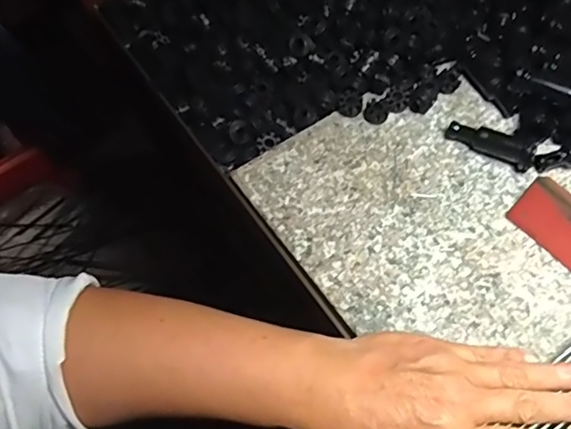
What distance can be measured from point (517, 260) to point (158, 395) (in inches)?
9.61

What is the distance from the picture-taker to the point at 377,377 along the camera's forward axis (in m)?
0.302

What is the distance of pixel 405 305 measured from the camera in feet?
1.164

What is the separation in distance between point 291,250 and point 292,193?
46mm

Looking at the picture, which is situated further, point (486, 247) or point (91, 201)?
point (91, 201)

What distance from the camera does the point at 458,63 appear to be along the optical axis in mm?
449

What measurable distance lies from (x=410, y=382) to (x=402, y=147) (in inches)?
7.57

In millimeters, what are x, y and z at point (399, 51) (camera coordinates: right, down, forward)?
(94, -133, 445)

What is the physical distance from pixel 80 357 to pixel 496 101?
1.144ft

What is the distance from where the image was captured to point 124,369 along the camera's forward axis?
0.982 feet

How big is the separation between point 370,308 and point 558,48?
0.847ft

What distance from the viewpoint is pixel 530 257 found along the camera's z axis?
0.364m

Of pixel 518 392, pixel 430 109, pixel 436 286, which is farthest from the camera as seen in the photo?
pixel 430 109

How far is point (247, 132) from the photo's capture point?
447 mm

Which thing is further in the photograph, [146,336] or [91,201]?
[91,201]

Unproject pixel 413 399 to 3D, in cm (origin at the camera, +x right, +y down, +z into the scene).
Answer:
(6.9, 10.0, 29.0)

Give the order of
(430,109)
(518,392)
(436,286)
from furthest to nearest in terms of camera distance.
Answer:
(430,109), (436,286), (518,392)

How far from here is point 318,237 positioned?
38.6 cm

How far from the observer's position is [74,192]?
55.38 inches

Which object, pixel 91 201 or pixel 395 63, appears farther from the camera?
pixel 91 201

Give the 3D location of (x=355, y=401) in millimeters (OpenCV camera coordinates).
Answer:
(38, 101, 293)

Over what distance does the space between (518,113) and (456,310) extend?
176mm

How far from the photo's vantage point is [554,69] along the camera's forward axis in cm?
40.7
